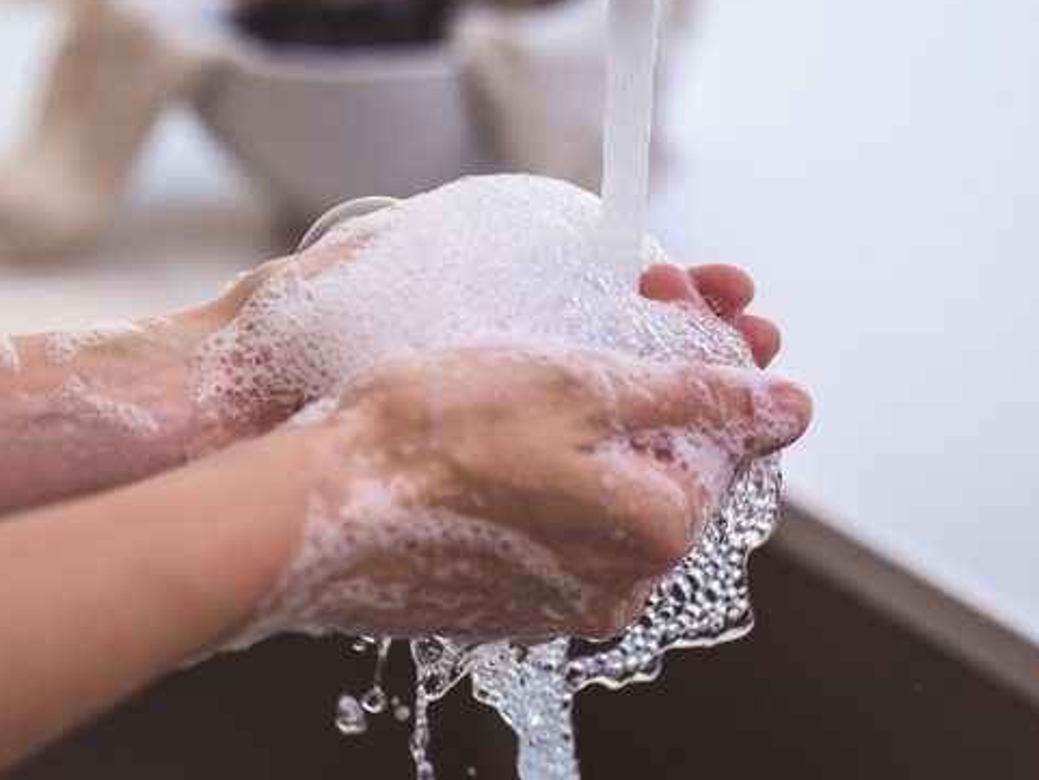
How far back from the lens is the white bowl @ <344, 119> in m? 1.48
